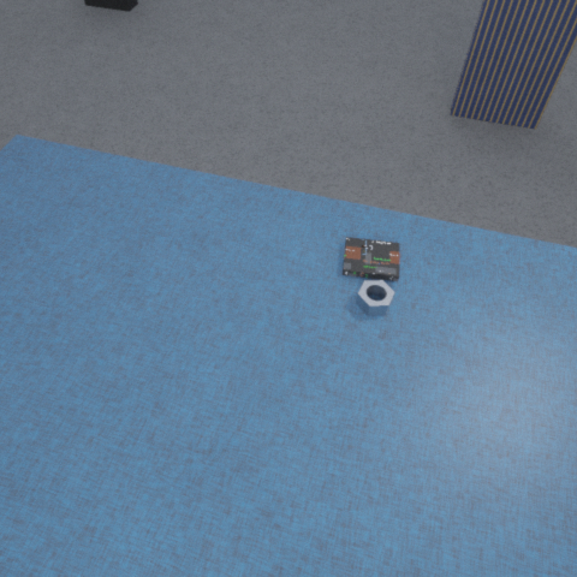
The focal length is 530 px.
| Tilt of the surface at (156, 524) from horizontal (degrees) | 0 |
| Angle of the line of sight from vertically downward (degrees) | 39 |
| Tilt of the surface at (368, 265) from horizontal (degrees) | 0 |
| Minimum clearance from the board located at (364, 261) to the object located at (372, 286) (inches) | 0.7 |
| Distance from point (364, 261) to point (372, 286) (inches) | 1.9 |
